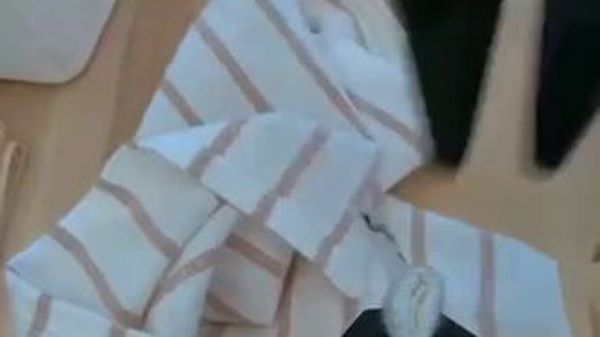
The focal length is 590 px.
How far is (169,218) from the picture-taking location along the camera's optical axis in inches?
10.53

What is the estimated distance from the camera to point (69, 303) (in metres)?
0.249

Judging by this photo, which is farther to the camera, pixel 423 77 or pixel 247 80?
pixel 247 80

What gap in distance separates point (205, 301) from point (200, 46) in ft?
0.406

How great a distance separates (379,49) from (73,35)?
0.658ft

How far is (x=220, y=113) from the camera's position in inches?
11.43

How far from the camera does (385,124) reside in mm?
303

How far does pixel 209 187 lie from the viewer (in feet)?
0.863

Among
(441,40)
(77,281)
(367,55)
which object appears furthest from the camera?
(367,55)

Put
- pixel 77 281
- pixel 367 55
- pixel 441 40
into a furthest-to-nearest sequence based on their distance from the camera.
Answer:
pixel 367 55 → pixel 77 281 → pixel 441 40

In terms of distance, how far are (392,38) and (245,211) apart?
0.148 metres

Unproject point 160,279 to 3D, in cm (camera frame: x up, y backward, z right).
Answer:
(-5.1, -26.5, -6.3)

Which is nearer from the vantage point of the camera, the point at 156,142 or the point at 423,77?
the point at 423,77

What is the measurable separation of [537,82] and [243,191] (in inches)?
5.11

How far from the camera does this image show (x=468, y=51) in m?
0.164

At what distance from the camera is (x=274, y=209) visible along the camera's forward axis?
0.866ft

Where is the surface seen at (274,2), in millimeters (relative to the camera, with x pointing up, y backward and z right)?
(81, -300, -12)

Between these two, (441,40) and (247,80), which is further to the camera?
(247,80)

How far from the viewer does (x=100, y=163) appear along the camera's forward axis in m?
0.381

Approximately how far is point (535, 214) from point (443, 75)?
0.508 ft

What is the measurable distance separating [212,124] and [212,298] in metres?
0.084

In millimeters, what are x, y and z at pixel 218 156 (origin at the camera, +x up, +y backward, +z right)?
(5, -265, -36)

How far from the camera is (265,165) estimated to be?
0.268m
